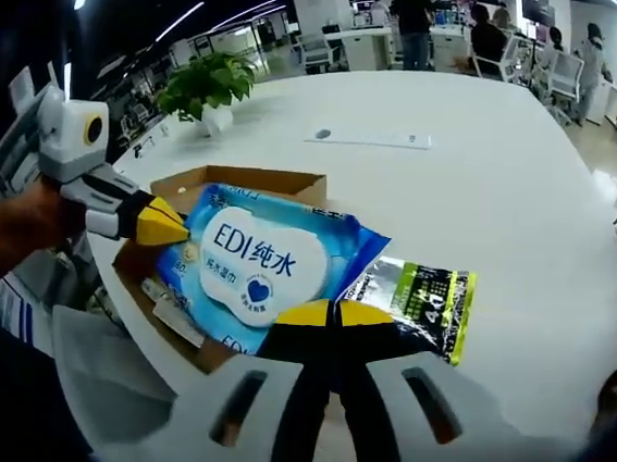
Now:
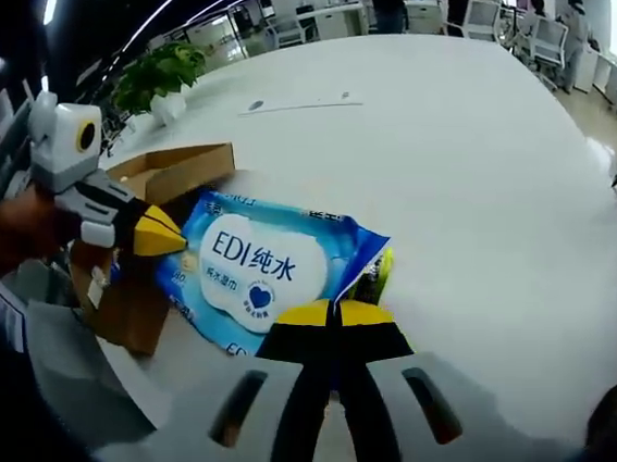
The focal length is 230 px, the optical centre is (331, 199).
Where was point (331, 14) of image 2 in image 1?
[359, 38]
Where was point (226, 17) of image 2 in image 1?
[250, 29]
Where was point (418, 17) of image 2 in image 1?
[443, 47]
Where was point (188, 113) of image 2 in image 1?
[236, 127]
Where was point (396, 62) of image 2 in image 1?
[446, 107]
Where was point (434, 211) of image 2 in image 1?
[496, 245]
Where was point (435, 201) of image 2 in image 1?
[496, 238]
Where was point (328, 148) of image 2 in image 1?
[410, 189]
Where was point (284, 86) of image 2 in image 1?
[346, 118]
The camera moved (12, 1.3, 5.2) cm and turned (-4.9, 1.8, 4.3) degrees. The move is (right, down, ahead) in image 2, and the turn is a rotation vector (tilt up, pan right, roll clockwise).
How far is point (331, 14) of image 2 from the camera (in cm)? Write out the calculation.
In image 1: (359, 38)
Lens distortion: too large to triangulate
Depth ≈ 224.0 cm
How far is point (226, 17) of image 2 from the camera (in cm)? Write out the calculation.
In image 1: (250, 29)
Lens distortion: too large to triangulate
Depth ≈ 407.9 cm
